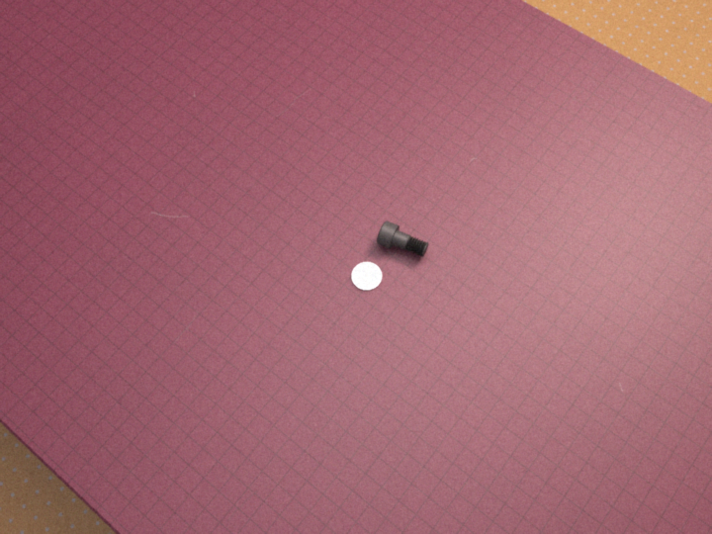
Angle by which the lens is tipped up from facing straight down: 24°
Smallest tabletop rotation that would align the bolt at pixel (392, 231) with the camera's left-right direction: 25°
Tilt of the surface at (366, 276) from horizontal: 0°
